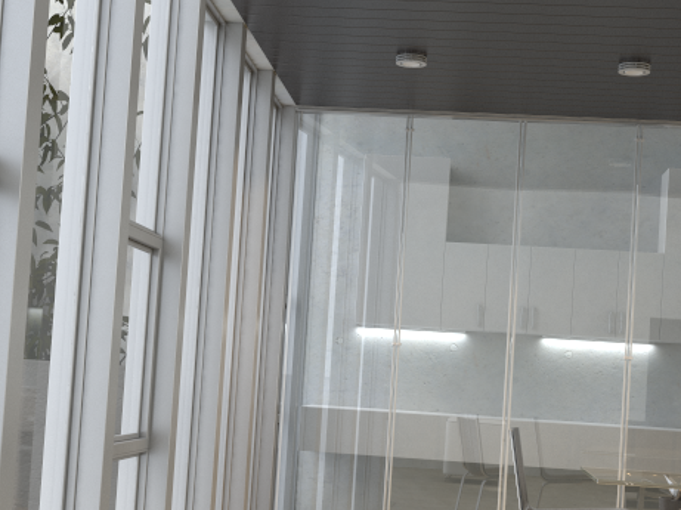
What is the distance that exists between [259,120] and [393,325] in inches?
60.1

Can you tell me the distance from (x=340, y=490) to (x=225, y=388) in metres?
1.31

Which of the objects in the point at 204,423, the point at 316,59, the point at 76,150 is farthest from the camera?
the point at 316,59

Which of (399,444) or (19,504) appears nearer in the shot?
(19,504)

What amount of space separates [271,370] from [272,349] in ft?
0.40

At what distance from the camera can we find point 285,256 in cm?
777

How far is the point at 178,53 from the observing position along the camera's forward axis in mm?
5102

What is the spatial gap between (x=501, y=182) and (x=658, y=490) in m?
1.98

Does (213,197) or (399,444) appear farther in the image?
(399,444)

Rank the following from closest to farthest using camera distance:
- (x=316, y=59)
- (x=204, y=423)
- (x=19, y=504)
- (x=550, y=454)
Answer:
(x=19, y=504) < (x=204, y=423) < (x=316, y=59) < (x=550, y=454)

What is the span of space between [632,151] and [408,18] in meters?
2.35

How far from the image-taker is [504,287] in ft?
25.1

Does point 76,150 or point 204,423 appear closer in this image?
point 76,150

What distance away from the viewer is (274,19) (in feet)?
19.5

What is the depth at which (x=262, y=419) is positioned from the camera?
25.2 feet

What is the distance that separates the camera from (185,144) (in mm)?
5064

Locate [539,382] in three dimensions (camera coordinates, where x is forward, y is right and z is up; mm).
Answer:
(7576, 1155, -737)

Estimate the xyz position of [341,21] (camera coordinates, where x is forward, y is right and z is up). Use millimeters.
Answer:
(5889, 6, 1038)

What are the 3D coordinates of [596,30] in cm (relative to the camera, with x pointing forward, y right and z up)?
(578, 112, 98)

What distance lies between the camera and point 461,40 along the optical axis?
20.0ft

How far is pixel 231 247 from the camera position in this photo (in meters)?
6.02

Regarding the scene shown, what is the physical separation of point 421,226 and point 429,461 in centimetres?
137

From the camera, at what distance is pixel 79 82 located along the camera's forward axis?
401cm
